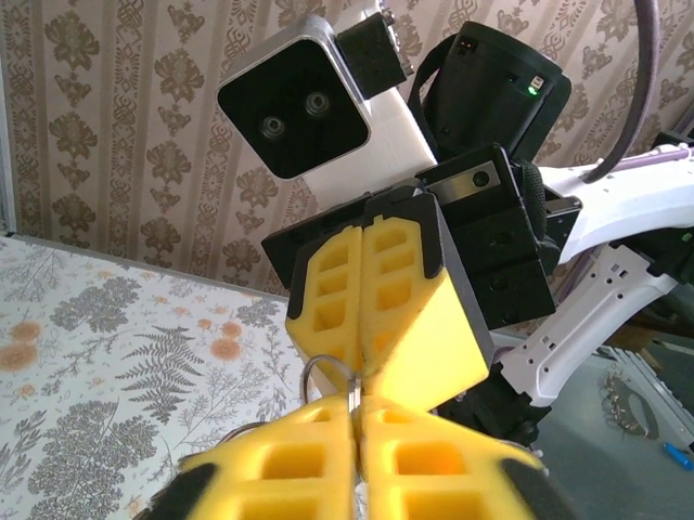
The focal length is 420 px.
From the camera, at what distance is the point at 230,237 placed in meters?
0.738

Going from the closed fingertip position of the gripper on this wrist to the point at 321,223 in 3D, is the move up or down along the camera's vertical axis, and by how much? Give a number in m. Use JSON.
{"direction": "up", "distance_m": 0.049}

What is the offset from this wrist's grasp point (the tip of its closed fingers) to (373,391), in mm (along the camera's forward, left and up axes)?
(1, -3, 5)

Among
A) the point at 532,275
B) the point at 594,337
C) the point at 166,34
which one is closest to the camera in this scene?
the point at 532,275

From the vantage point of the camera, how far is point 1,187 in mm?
662

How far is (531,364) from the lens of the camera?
47.3 cm

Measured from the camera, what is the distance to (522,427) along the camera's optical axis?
47.8cm

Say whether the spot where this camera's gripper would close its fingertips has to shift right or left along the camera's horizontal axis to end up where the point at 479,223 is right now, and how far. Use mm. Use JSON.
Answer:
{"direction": "right", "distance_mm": 47}

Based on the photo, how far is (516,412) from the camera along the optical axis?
0.471 meters

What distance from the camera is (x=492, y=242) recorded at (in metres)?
0.159

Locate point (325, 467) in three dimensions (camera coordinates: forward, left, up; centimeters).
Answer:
(6.3, 0.4, -3.1)

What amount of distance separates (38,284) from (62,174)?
0.192 meters

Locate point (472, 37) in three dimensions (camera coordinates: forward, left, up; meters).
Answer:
(0.205, -0.059, 0.109)

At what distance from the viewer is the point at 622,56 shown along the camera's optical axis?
1.999 ft

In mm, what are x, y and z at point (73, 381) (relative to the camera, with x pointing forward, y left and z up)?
(481, 319, -139)

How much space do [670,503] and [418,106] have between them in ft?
2.408

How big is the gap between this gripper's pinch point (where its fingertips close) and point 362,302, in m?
0.032

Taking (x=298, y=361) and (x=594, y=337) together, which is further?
(x=298, y=361)

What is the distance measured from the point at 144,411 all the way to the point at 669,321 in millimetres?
1422

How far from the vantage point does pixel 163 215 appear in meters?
0.711

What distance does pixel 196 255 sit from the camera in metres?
0.755

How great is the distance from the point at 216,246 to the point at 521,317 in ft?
2.163

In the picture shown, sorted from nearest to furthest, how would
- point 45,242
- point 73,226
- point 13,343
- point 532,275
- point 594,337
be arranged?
1. point 532,275
2. point 594,337
3. point 13,343
4. point 45,242
5. point 73,226

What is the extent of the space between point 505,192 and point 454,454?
11.3 centimetres

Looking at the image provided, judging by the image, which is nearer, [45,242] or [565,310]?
[565,310]

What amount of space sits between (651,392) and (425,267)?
0.978m

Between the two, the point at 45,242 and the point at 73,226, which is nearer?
the point at 45,242
